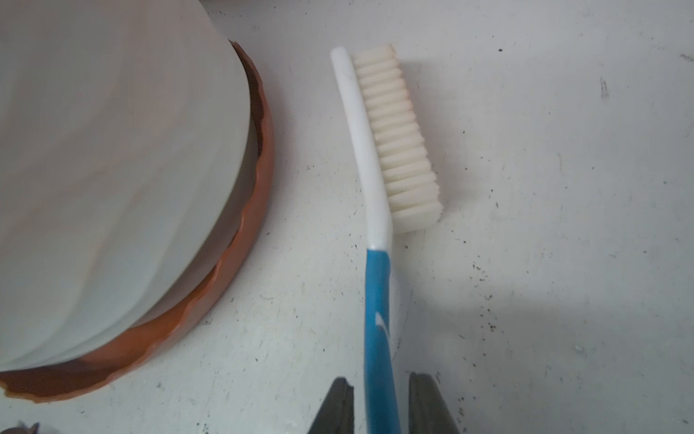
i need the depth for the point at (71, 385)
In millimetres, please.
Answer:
approx. 143 mm
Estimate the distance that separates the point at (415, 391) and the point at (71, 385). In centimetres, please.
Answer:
approx. 15.8 cm
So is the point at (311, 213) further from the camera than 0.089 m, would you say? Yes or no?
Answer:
yes
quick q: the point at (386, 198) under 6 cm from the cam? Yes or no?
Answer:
no
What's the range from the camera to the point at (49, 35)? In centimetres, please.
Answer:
approx. 8.2 cm
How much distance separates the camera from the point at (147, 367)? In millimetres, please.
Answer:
approx. 156 mm
